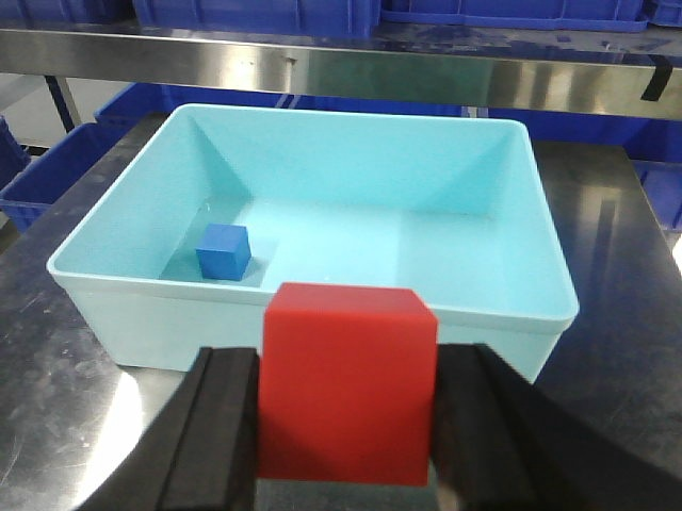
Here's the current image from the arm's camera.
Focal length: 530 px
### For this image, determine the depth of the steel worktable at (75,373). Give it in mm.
Looks like 381 mm.

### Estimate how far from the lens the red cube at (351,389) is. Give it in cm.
Maybe 10.0 cm.

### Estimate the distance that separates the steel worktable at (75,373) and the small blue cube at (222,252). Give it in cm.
About 13.6 cm.

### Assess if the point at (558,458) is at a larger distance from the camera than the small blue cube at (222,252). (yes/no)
No.

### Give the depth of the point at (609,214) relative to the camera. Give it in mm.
Estimated at 534 mm.

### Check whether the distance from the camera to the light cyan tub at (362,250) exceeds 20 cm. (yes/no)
Yes.

